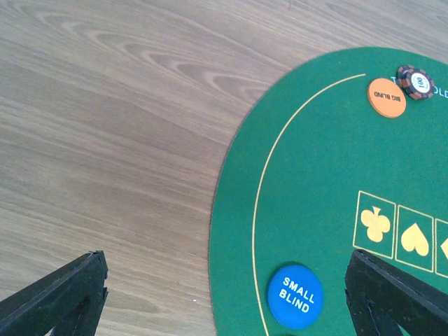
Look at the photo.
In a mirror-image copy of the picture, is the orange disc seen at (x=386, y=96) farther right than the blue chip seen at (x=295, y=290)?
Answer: No.
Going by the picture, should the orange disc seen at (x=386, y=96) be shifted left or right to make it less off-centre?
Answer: Left.
